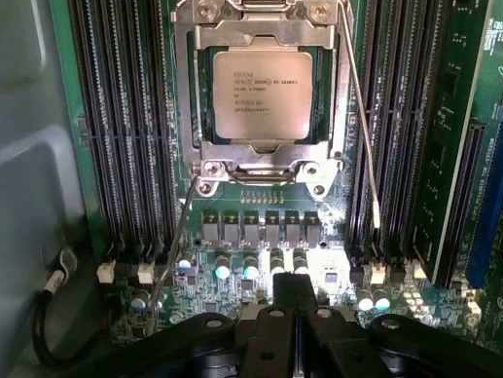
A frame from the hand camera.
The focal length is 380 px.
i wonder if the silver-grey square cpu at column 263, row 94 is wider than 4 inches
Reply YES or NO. NO
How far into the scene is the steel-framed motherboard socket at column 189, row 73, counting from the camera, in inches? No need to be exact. 7
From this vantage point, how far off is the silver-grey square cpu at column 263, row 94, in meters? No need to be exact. 0.17
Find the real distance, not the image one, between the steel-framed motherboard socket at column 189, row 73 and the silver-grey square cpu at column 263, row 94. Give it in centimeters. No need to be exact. 3
